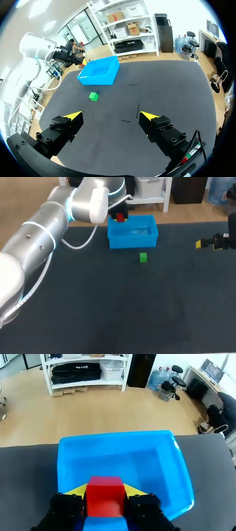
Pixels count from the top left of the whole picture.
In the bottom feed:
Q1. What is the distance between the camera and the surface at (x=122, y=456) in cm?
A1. 24.8 cm

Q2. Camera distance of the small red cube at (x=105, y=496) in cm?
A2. 8.8 cm

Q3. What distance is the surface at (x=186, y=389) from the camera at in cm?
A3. 210.7 cm

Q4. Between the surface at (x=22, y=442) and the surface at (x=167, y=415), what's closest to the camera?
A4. the surface at (x=22, y=442)

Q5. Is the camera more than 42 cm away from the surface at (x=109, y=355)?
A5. yes

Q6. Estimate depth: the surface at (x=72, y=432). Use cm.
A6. 107.3 cm

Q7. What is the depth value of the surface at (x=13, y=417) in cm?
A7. 100.8 cm

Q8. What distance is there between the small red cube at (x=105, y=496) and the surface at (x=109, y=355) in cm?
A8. 146.4 cm

